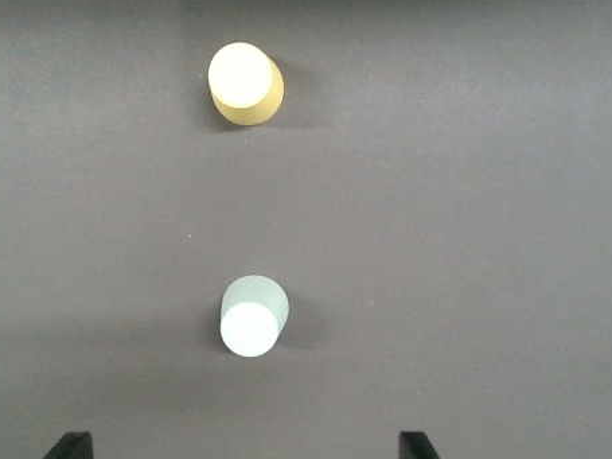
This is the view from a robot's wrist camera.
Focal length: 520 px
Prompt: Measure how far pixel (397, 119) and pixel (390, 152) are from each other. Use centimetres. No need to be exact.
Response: Approximately 4 centimetres.

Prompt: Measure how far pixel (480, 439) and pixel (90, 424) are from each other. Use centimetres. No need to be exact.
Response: Approximately 47 centimetres.

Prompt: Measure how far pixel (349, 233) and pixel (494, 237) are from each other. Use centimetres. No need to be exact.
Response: Approximately 16 centimetres.

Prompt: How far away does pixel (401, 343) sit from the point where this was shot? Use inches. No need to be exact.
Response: 23 inches, roughly.

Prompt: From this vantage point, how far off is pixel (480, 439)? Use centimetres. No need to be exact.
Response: Around 61 centimetres.

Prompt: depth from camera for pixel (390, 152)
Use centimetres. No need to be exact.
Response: The camera is 57 centimetres from pixel (390, 152).

